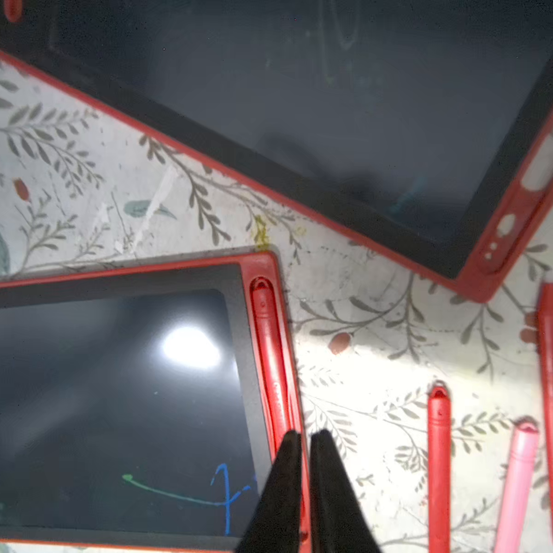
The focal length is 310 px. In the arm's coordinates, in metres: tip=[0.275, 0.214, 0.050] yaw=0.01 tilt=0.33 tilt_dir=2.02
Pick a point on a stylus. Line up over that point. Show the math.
Stylus: at (269, 344)
Going straight down, the gripper lands at: (327, 378)
Gap right in the image: about -0.024 m
Gap up in the image: about 0.015 m
Image right, in the arm's axes = (cos(yaw), sin(yaw)) = (cos(0.01), sin(0.01)) = (1.000, 0.010)
Image up, in the arm's axes = (-sin(yaw), cos(yaw)) = (-0.010, 1.000)
Move = gap right * image right + gap up * image up = -0.024 * (1.000, 0.010) + 0.015 * (-0.010, 1.000) = (-0.024, 0.015) m
New position = tip + move = (0.275, 0.214) + (-0.024, 0.015) = (0.251, 0.229) m
Length of the move = sqrt((-0.024)^2 + 0.015^2) = 0.028 m
Lined up to begin with (within 0.02 m)? 0.028 >= 0.02, so no
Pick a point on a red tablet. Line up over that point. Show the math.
Red tablet: at (73, 407)
Going straight down, the gripper lands at: (327, 378)
Gap right in the image: about -0.126 m
Gap up in the image: about -0.023 m
Image right, in the arm's axes = (cos(yaw), sin(yaw)) = (cos(0.01), sin(0.01)) = (1.000, 0.010)
Image up, in the arm's axes = (-sin(yaw), cos(yaw)) = (-0.010, 1.000)
Move = gap right * image right + gap up * image up = -0.126 * (1.000, 0.010) + (-0.023) * (-0.010, 1.000) = (-0.126, -0.024) m
New position = tip + move = (0.275, 0.214) + (-0.126, -0.024) = (0.149, 0.190) m
Length of the move = sqrt((-0.126)^2 + (-0.024)^2) = 0.128 m
Lined up to begin with (within 0.02 m)? 0.128 >= 0.02, so no
